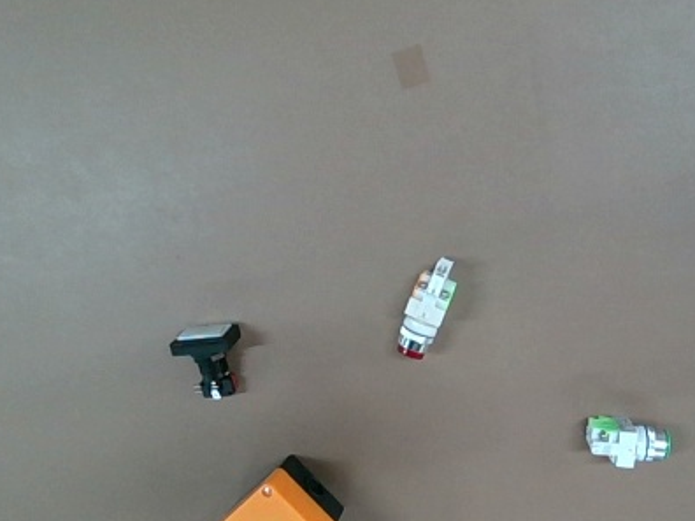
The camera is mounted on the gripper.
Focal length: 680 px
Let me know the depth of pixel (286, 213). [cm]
around 58.3 cm
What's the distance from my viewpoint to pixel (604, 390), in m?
around 0.539 m
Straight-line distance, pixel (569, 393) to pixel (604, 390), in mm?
around 29 mm
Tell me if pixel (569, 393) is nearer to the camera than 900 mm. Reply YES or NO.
YES
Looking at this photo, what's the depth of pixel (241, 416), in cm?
around 61.5 cm
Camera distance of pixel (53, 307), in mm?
around 642 mm
